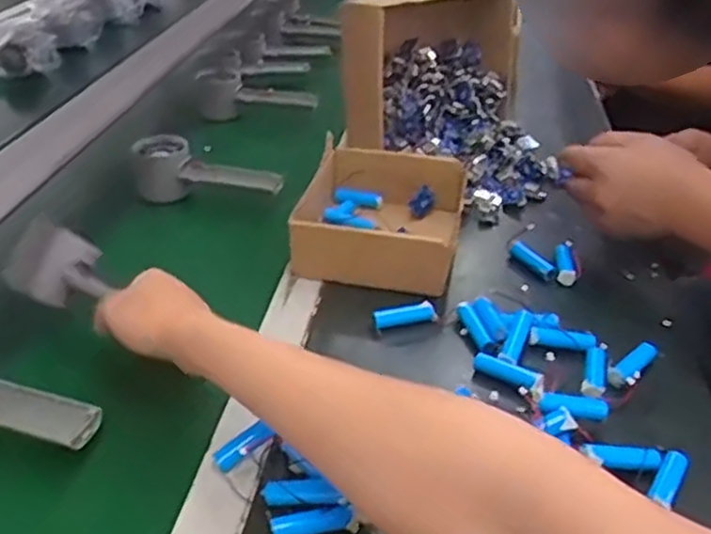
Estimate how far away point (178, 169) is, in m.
0.753
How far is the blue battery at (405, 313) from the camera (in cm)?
59.8
